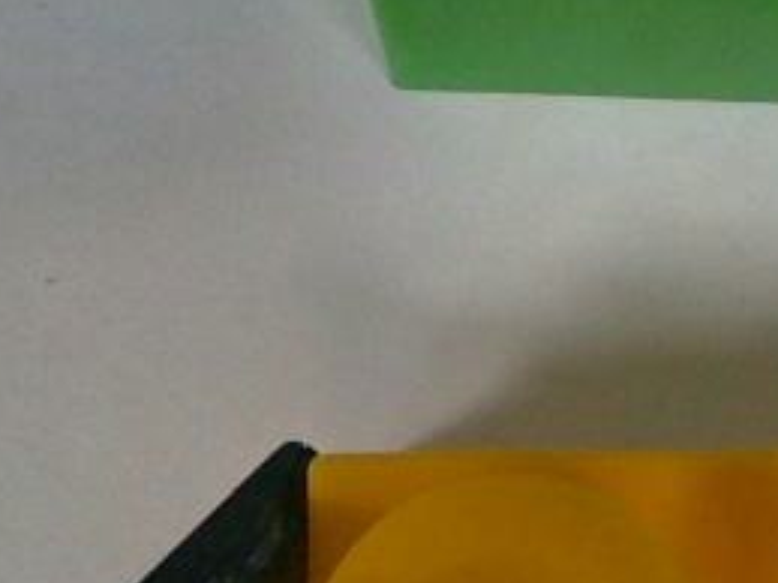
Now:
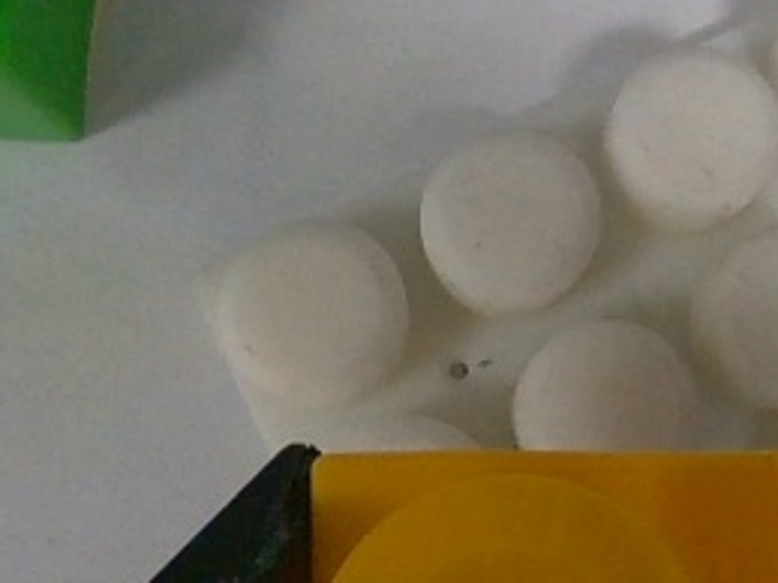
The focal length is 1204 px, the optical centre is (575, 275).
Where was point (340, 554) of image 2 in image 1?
on the gripper
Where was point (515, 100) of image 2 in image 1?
out of view
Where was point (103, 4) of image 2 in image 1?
out of view
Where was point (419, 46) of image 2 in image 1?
out of view
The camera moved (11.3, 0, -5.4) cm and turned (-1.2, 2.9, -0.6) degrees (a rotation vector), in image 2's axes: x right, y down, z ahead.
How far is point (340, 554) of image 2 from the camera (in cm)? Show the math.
Match in image 1: it moves with the camera, so can't triangulate
Estimated depth ≈ 8.9 cm
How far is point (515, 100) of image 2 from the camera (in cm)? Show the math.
Match in image 1: out of view, so can't triangulate
Estimated depth ≈ 20.8 cm
